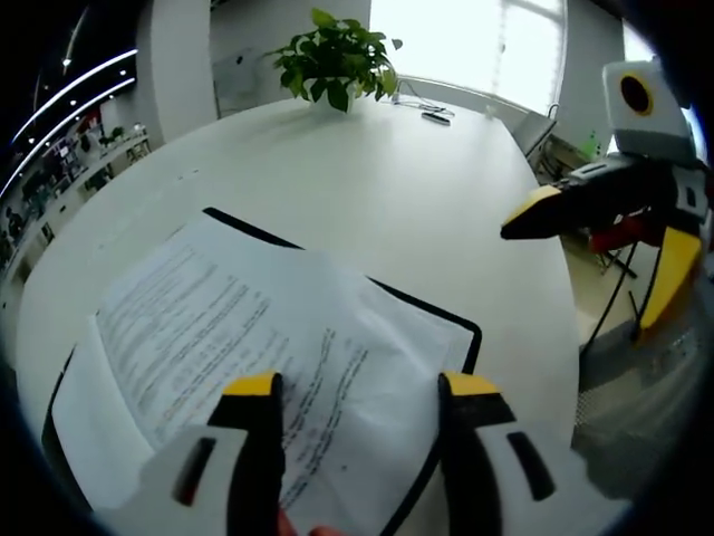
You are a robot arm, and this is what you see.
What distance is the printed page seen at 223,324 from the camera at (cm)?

I'd estimate 13.7 cm.

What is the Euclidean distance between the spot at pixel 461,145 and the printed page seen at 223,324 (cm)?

It comes to 56.7 cm.

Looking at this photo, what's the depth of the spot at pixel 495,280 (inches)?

About 7.3 in from the camera.

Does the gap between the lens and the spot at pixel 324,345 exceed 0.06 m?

yes

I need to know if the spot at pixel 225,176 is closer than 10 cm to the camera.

no

